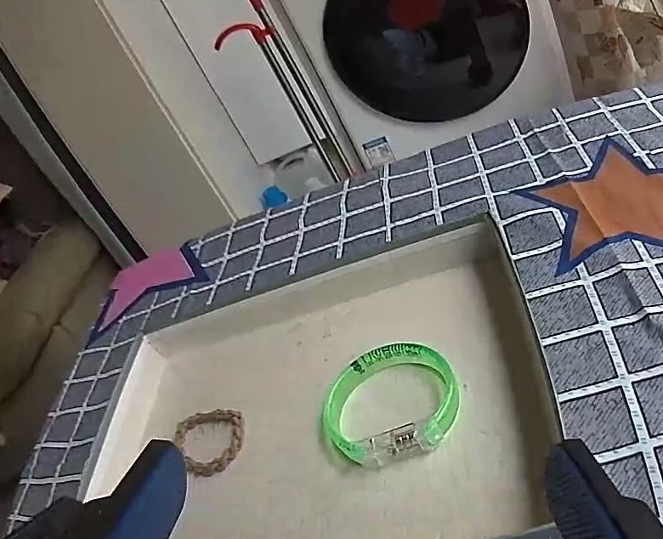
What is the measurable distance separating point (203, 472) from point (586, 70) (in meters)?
1.343

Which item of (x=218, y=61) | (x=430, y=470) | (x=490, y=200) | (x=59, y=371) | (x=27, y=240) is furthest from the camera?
(x=218, y=61)

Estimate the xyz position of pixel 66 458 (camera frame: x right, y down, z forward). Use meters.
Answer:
(-0.233, 0.159, 0.392)

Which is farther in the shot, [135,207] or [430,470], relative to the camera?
[135,207]

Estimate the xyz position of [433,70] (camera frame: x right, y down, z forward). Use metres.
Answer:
(0.242, -0.488, 1.192)

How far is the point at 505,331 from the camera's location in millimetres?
285

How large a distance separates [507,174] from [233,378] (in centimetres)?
26.7

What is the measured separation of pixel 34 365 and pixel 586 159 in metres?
1.074

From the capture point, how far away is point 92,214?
3.847 feet

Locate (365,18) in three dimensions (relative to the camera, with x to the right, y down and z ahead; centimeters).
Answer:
(7.3, -59.1, 112.8)

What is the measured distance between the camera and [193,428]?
33.9 cm

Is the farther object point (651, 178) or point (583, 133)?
point (583, 133)

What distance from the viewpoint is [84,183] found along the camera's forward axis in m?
1.121

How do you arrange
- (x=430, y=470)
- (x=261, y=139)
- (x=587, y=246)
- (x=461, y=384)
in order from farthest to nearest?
(x=261, y=139), (x=587, y=246), (x=461, y=384), (x=430, y=470)

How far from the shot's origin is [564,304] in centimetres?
28.2

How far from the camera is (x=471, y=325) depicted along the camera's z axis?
0.301 metres

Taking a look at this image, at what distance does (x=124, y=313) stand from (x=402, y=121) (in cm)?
95.7

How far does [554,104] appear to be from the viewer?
3.997 ft

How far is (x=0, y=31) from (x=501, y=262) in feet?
3.665

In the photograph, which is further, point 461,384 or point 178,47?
point 178,47

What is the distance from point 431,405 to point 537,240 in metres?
0.142

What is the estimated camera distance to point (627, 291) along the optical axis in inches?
10.42

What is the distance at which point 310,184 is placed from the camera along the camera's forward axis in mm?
1353
